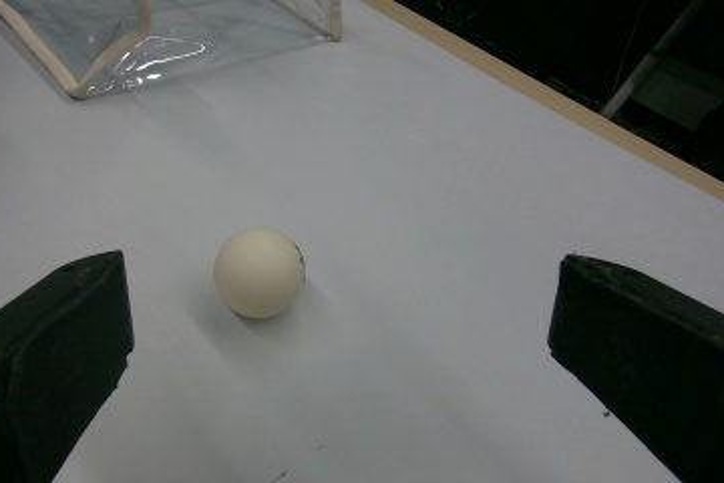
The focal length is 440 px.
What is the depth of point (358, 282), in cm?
22.5
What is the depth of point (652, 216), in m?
0.303
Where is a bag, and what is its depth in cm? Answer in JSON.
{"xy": [113, 45], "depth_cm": 28.0}
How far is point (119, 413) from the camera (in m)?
0.165
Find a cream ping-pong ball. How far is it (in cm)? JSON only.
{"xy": [260, 272], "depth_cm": 17.6}
